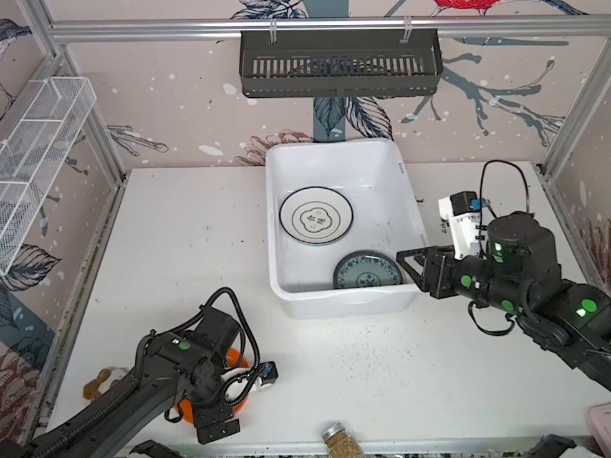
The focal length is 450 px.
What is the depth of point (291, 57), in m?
0.96
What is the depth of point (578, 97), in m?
1.09
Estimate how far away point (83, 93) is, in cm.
89.7
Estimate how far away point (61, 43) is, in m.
0.97
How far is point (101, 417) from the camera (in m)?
0.49
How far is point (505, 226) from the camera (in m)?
0.54
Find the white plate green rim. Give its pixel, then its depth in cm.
(310, 215), 111.1 cm
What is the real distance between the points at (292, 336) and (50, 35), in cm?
79.5
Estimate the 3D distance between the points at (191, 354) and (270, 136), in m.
0.71
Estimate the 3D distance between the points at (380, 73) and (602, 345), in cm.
76.8
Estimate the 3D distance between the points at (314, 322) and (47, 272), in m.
0.58
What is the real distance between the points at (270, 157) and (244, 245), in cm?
22.0
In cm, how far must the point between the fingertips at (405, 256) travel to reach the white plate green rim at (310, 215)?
43.1
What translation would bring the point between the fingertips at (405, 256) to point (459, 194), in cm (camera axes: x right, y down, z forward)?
5.5, -9.4, -8.9
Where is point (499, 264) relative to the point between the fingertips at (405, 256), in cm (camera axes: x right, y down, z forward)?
7.5, -0.8, -17.4
